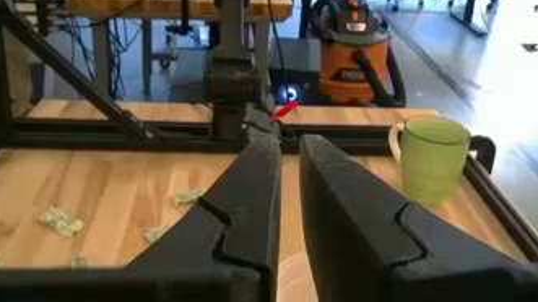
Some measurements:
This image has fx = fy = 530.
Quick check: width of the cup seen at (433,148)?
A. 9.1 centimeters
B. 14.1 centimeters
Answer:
A
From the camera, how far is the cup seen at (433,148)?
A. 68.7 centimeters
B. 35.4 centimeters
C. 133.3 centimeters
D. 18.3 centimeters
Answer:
A
